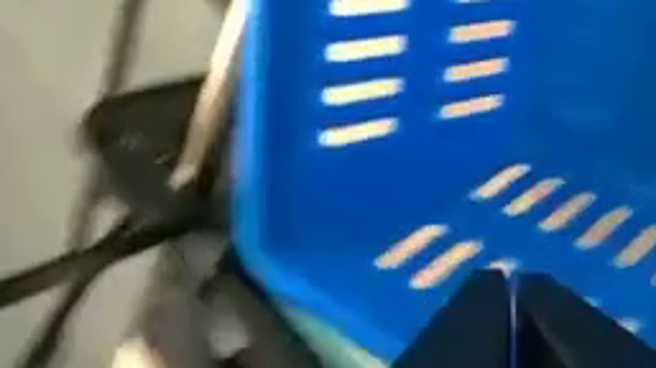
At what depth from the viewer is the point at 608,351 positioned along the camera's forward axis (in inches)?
3.02

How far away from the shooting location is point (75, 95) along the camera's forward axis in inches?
83.48

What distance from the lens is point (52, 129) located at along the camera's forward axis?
225.9 centimetres

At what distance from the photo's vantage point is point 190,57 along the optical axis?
5.786 ft

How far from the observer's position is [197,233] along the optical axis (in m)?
0.298
